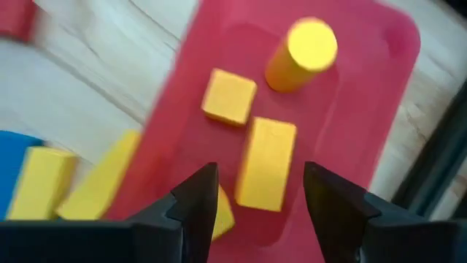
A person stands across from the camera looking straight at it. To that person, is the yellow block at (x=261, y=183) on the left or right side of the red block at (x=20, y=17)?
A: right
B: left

B

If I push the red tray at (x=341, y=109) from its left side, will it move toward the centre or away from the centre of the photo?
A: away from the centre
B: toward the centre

A

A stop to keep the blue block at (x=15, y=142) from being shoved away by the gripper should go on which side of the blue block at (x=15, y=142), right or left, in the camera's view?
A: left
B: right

A

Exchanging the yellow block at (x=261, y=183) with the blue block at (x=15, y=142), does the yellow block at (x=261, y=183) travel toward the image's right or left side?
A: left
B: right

A

